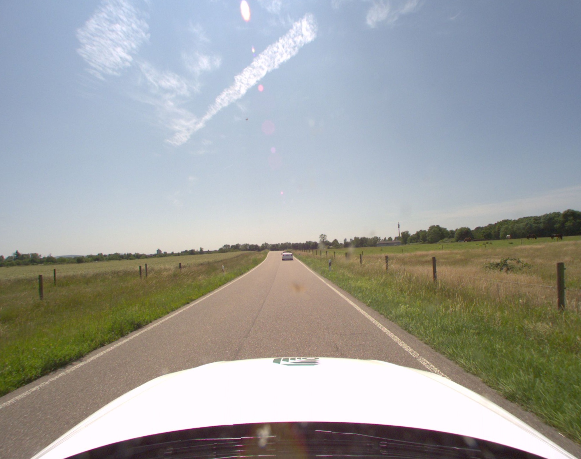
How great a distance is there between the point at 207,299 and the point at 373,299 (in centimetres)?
616

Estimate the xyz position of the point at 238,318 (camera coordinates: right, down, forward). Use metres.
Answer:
(-1.28, 2.15, 6.78)

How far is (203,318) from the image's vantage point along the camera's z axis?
710 centimetres

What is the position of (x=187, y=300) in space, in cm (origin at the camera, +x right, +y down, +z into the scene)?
(-374, 257, 1018)

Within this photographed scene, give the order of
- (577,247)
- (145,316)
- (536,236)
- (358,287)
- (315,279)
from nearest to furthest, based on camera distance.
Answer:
(145,316) → (358,287) → (315,279) → (577,247) → (536,236)

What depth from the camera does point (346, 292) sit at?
10.3 m

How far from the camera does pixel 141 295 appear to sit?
10.9 metres

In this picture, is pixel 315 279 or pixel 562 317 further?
pixel 315 279

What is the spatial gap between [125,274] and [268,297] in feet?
71.7

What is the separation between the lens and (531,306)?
233 inches

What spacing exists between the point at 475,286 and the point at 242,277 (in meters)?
14.7

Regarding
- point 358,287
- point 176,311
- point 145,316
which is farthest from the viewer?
point 358,287

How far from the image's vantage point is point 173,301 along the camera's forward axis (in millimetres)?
9375

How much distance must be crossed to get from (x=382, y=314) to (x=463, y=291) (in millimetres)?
4594

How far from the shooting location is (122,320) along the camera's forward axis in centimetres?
664

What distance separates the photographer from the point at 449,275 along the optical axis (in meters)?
12.3

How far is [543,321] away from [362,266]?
538 inches

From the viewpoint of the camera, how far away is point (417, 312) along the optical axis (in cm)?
556

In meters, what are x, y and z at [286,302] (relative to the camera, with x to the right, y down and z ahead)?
(-0.11, 2.22, 8.46)

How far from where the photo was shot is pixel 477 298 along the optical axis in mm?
7729

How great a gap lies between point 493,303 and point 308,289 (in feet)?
20.6

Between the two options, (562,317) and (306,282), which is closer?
(562,317)
